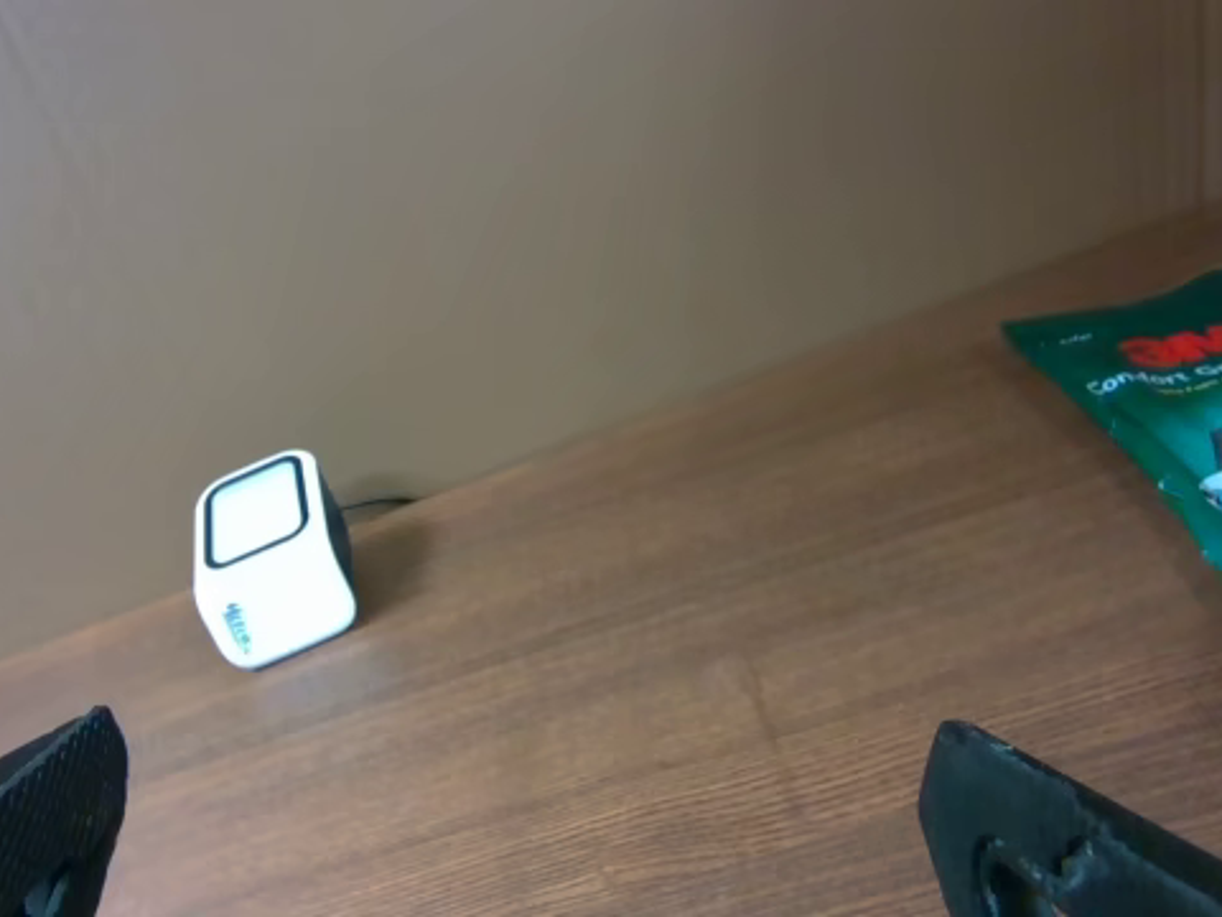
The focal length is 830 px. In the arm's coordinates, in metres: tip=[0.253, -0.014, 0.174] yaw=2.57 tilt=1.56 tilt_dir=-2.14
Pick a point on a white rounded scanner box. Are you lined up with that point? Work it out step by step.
White rounded scanner box: pixel (273, 597)
Going straight down, the gripper lands: below the image
Offset right in the image ~ -0.221 m
Offset up in the image ~ 0.342 m
Image right, in the arm's axes = (cos(yaw), sin(yaw)) = (cos(2.57), sin(2.57)) = (-0.841, 0.541)
Image up, in the arm's axes = (-sin(yaw), cos(yaw)) = (-0.541, -0.841)
Move = offset right * image right + offset up * image up = -0.221 * (-0.841, 0.541) + 0.342 * (-0.541, -0.841) = (0.001, -0.407) m
Target = tip + move = (0.253, -0.014) + (0.001, -0.407) = (0.254, -0.421) m
Distance to move = sqrt(0.001**2 + (-0.407)**2) = 0.407 m
Lined up (within 0.02 m)? 0.407 >= 0.02, so no
